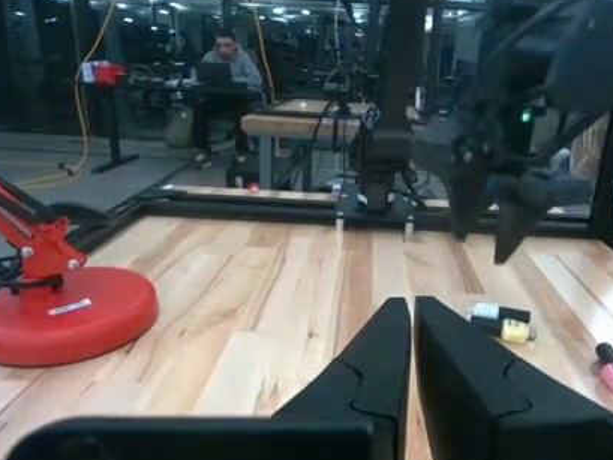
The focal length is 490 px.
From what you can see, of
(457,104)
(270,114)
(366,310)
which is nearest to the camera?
(457,104)

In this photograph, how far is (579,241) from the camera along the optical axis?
2.316 feet

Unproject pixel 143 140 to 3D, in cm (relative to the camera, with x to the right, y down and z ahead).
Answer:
(-136.3, -76.4, 432.0)

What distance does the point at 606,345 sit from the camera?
415mm

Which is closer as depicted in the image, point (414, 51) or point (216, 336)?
point (216, 336)

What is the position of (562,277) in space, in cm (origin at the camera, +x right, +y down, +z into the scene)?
(33.0, 6.2, 58.7)

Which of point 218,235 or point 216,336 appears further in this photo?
point 218,235

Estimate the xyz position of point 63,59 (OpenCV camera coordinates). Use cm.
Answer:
(-192.6, -137.4, 415.5)

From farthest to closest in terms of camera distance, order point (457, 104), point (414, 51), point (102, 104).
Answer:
point (102, 104) → point (414, 51) → point (457, 104)

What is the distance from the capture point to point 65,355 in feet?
1.395

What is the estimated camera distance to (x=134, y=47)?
4.000 m

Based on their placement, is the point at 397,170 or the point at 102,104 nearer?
the point at 397,170

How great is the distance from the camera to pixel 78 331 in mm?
431

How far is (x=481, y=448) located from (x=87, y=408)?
0.378m

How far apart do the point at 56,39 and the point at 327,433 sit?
4.789 meters

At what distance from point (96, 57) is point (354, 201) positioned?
12.860 feet

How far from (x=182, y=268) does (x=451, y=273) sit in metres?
0.332

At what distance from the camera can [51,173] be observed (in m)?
3.812

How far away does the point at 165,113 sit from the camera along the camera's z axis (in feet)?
13.567

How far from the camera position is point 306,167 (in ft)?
8.388

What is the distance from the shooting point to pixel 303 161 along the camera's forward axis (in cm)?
266.2

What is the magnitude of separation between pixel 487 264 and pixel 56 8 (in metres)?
4.447

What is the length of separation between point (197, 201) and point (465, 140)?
54.8 centimetres
